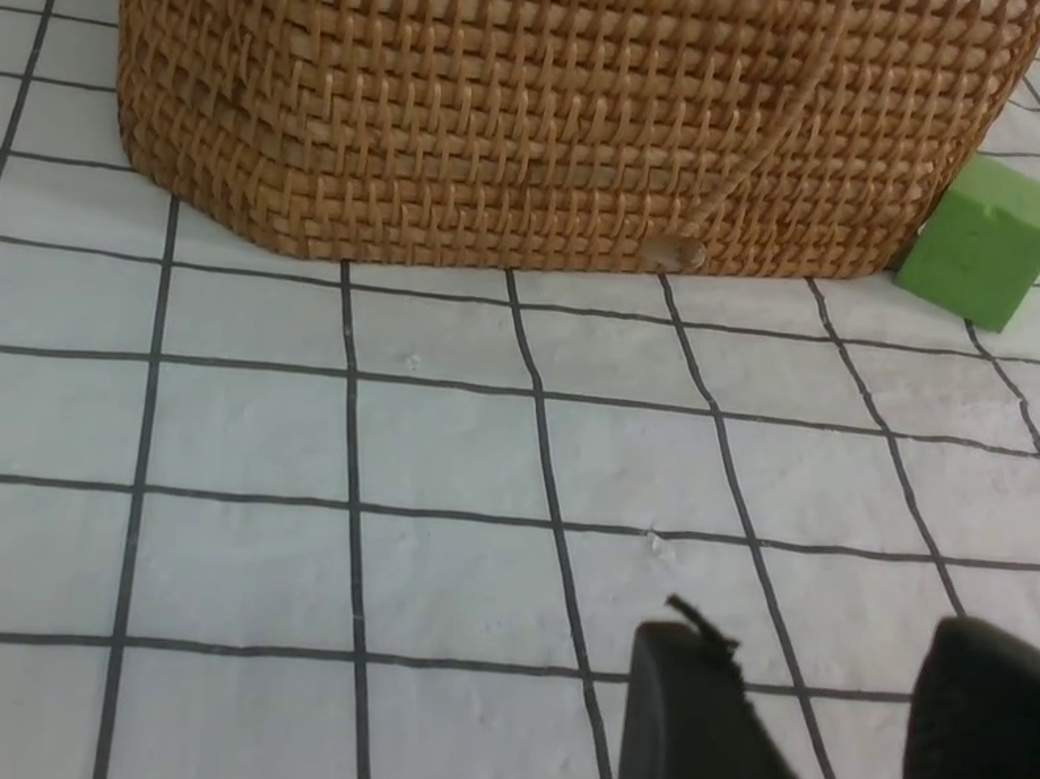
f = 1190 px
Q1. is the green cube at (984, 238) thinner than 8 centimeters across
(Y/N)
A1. Y

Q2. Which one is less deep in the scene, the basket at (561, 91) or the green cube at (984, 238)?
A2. the basket

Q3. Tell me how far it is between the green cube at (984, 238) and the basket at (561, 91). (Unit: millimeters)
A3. 145 millimeters

